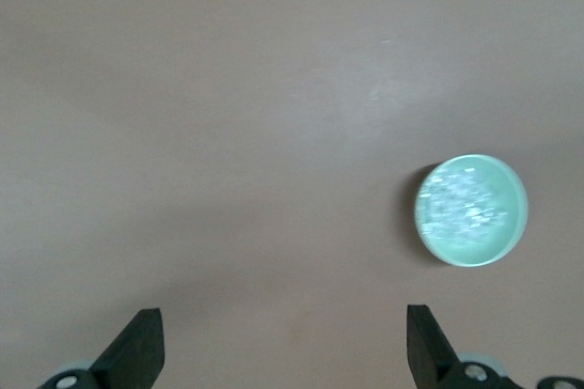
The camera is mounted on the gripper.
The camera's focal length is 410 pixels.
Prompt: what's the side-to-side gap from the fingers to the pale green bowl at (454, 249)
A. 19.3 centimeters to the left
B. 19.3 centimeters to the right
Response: B

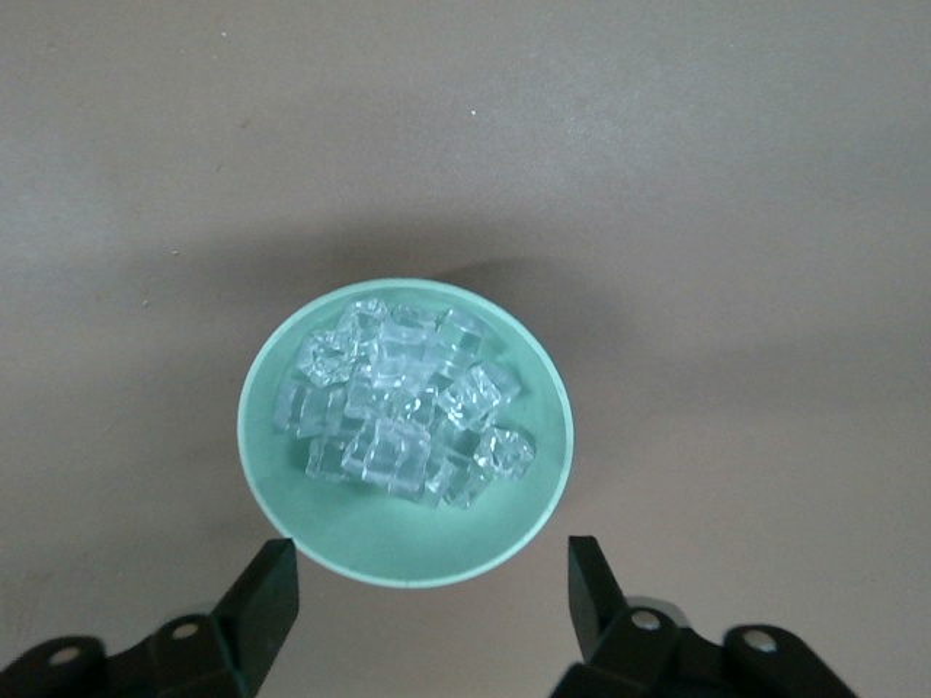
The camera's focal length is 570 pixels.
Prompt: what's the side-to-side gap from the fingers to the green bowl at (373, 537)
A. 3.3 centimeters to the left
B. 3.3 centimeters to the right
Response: A

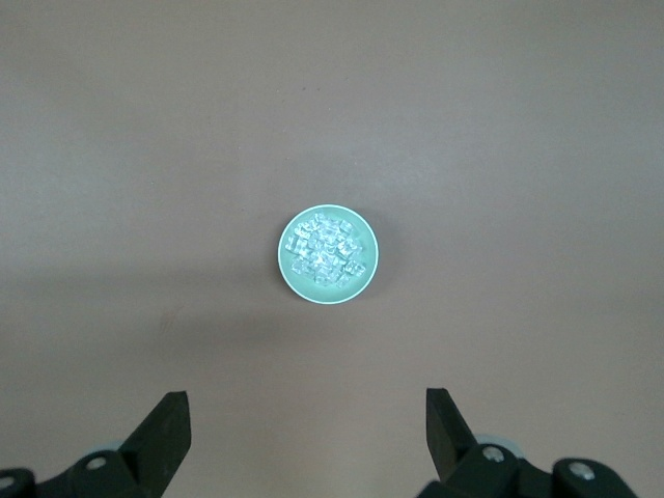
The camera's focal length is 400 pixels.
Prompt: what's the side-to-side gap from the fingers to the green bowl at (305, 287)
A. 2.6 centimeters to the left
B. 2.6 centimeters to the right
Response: A

